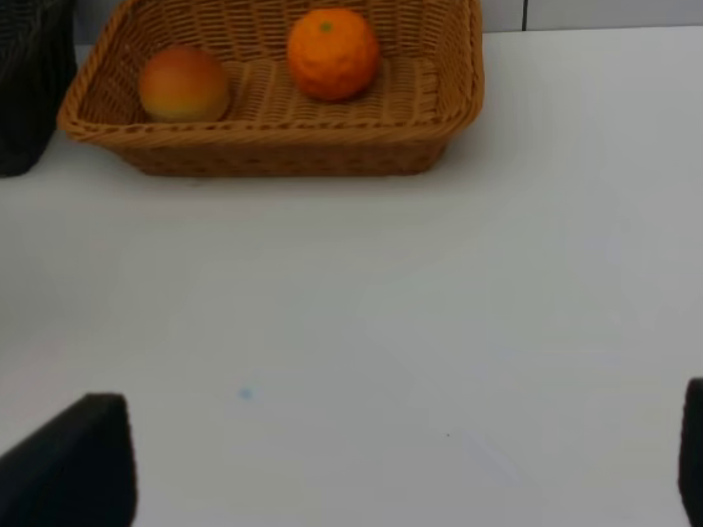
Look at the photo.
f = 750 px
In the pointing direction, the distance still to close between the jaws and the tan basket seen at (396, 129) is 37.7 cm.
